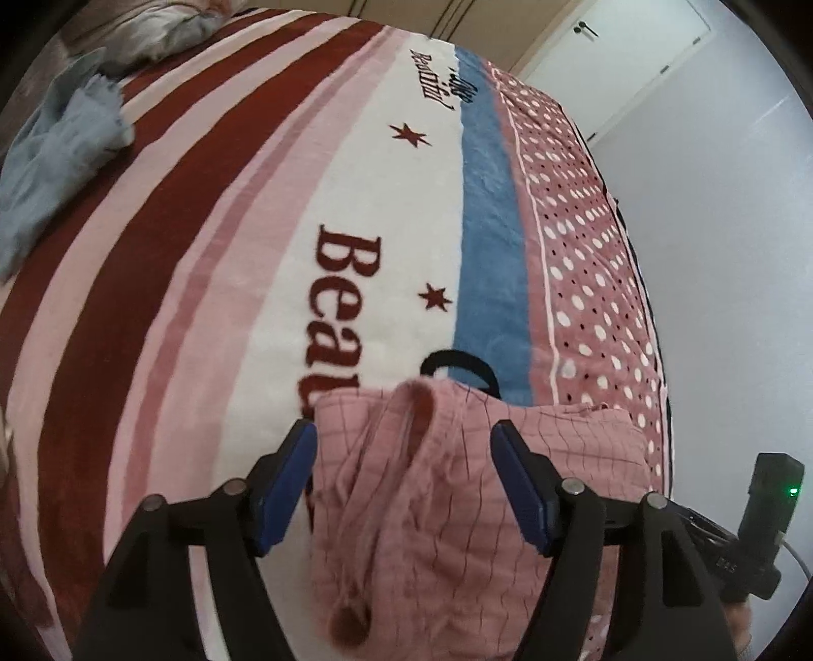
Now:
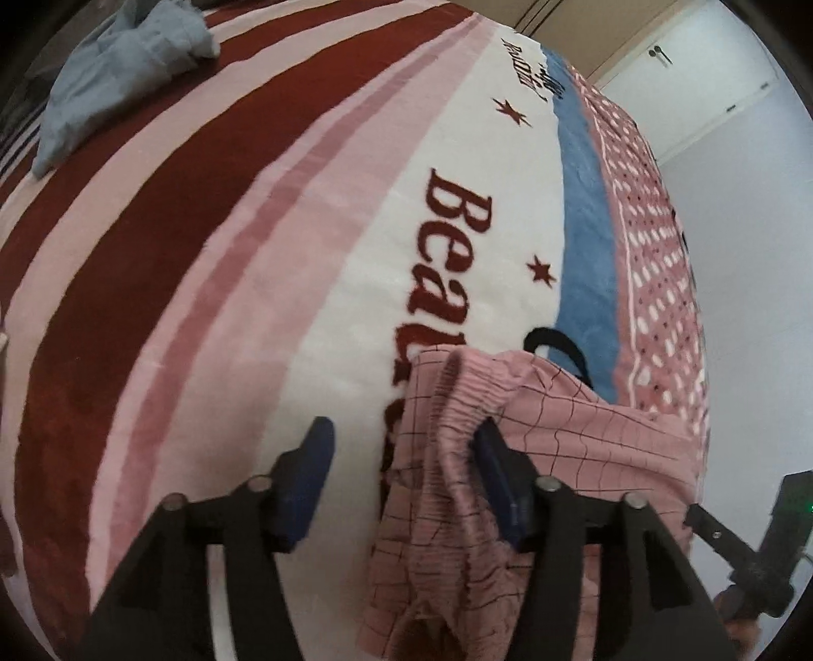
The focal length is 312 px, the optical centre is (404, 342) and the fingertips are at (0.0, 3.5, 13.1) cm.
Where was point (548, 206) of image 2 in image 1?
[444, 227]
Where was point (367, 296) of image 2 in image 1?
[272, 359]
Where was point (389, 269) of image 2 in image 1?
[287, 331]
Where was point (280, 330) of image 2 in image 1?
[211, 398]
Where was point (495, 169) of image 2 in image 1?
[387, 205]
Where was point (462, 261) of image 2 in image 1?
[351, 309]
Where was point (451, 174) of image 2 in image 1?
[339, 225]
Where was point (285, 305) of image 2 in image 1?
[211, 378]
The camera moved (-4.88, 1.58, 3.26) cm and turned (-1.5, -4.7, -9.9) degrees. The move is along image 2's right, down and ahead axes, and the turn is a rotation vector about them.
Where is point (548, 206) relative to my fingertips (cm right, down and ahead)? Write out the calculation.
In image 1: (444, 227)
Lens distortion: too large to triangulate
Depth by eye ≈ 23.3 cm
Right of the camera ≈ 12.5 cm
Down from the camera ≈ -11.9 cm
From the fingertips = (right, down, depth) − fingertips = (12.5, -11.9, 23.3) − (0.0, 3.5, 13.1) = (12.5, -15.4, 10.2) cm
Between the fingers? no
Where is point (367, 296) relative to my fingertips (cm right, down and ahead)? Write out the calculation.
In image 1: (272, 359)
Lens distortion: too large to triangulate
Depth by eye ≈ 15.5 cm
Right of the camera = (x − centre x) × depth / focal length = (367 − 404) × 15.5 / 312 = -1.8 cm
Down from the camera = (y − centre y) × depth / focal length = (296 − 342) × 15.5 / 312 = -2.3 cm
From the fingertips = (right, down, depth) − fingertips = (-1.8, -2.3, 15.5) − (0.0, 3.5, 13.1) = (-1.8, -5.8, 2.4) cm
Between the fingers? no
